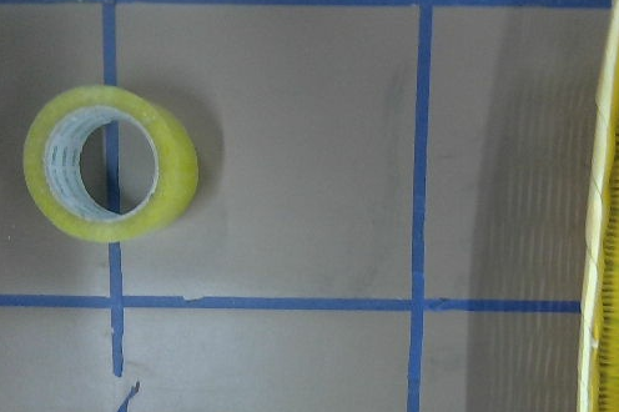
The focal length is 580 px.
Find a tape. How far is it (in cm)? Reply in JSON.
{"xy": [75, 112], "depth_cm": 40.5}
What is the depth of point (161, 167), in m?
0.407
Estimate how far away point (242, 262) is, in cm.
46.5
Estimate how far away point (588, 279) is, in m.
0.393
